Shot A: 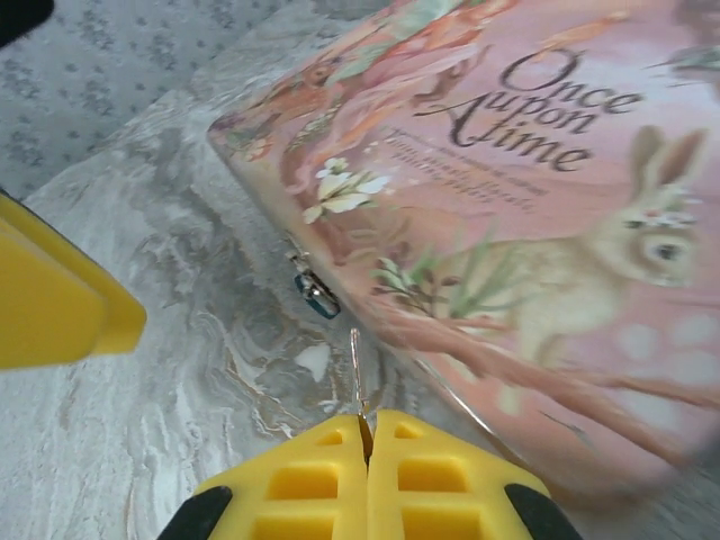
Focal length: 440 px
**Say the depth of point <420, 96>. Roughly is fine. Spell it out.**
One hundred eighty millimetres

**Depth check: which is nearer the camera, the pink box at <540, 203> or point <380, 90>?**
The pink box at <540, 203>

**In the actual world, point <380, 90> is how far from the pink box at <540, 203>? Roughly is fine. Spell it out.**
One hundred six millimetres

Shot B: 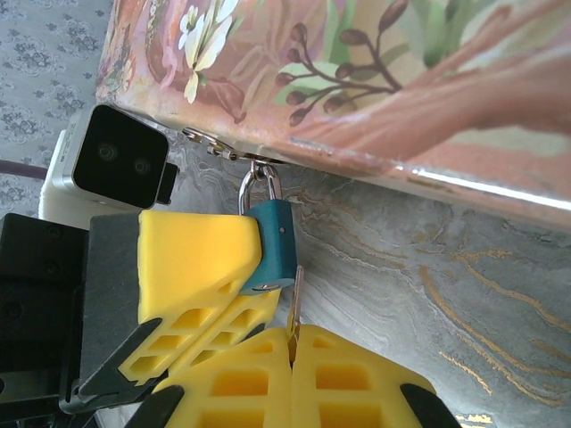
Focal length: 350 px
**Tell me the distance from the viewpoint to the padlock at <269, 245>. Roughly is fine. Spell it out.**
One hundred millimetres

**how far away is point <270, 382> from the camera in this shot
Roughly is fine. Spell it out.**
Sixty-five millimetres

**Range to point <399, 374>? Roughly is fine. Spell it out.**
Sixty-five millimetres

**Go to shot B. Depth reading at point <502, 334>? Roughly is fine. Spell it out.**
One hundred six millimetres

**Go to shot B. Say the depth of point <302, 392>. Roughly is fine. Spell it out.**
Sixty-one millimetres

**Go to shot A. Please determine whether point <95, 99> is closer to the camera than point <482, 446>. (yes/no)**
No

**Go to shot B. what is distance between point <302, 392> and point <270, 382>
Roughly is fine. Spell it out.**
Seven millimetres

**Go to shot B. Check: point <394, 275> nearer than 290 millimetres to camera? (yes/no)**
Yes

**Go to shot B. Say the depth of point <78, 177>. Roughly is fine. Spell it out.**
One hundred fifty millimetres

